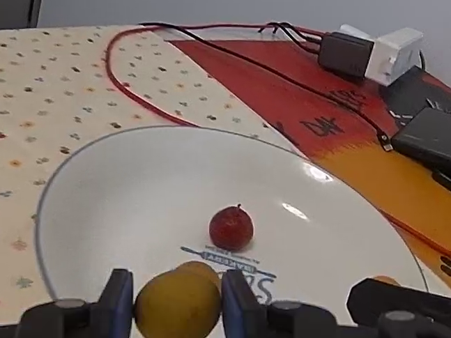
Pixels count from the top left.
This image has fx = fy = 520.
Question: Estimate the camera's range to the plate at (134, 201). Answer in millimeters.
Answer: 291

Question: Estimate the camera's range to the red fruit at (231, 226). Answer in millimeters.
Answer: 284

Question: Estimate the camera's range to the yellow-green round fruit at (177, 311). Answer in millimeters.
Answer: 134

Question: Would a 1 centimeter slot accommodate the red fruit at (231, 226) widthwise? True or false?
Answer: false

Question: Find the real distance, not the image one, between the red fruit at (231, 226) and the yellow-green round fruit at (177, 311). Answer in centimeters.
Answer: 15.3

